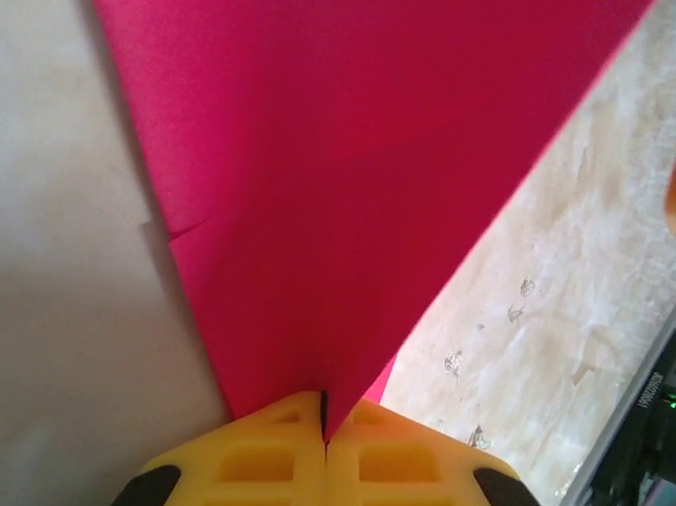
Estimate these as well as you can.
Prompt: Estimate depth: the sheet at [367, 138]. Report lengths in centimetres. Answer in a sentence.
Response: The estimated depth of the sheet at [367, 138] from the camera is 9.0 cm.

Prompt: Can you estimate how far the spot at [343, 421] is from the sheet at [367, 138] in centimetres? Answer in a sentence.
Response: distance from the sheet at [367, 138] to the spot at [343, 421] is roughly 5.2 cm

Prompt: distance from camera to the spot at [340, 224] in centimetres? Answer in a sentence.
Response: The z-distance from the camera to the spot at [340, 224] is 8.9 cm.

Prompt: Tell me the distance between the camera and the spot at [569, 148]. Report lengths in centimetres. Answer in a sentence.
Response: In camera coordinates, the spot at [569, 148] has a depth of 16.9 cm.

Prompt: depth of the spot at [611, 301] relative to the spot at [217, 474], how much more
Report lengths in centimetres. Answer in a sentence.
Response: Relative to the camera, the spot at [611, 301] is deeper than the spot at [217, 474] by 17.9 cm.

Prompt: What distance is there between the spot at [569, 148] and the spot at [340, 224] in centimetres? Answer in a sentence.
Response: The direct distance between the spot at [569, 148] and the spot at [340, 224] works out to 11.9 cm.

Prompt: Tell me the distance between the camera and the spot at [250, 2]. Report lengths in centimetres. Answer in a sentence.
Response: From where the picture was taken, the spot at [250, 2] is about 6.9 cm away.

